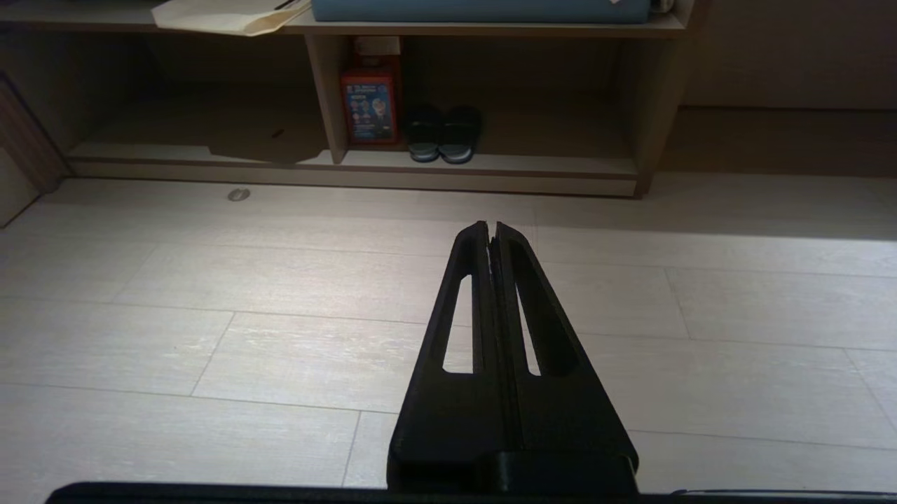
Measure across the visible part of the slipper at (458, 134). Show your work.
Physical size ≈ 9.7 cm
Edges: (443, 131), (477, 139)
Size in pixels = √((477 − 443)² + (139 − 131)²) = 35 px
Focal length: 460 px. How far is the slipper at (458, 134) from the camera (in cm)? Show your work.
Depth = focal length × physical size ÷ size in pixels = 460 × 9.7 ÷ 35 = 127.5 cm
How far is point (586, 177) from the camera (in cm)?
117.2
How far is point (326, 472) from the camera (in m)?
0.719
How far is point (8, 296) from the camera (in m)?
0.997
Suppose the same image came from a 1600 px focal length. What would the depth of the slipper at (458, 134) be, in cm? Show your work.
Depth = focal length × physical size ÷ size in pixels = 1600 × 9.7 ÷ 35 = 443.4 cm
